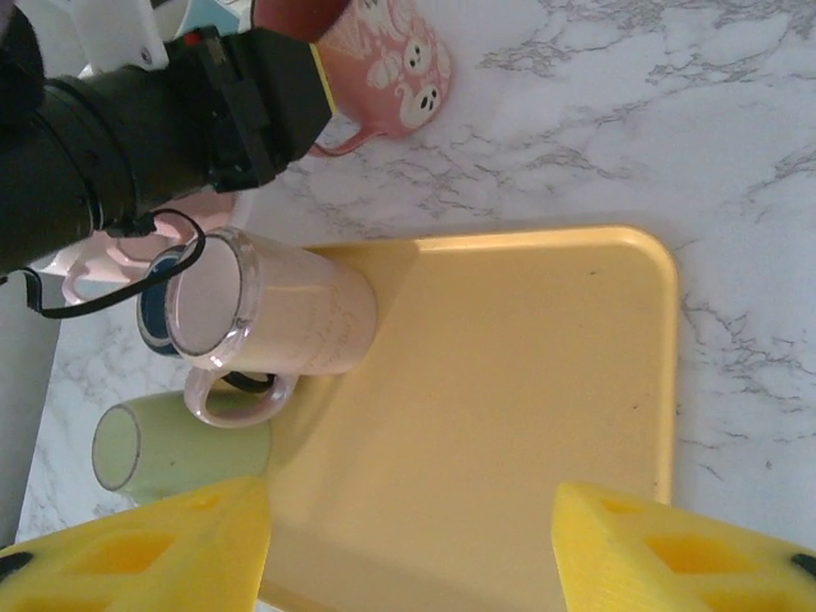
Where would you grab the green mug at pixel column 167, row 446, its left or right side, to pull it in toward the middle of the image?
right
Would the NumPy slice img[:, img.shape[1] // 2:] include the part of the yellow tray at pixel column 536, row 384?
yes
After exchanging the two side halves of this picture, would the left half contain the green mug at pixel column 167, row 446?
no
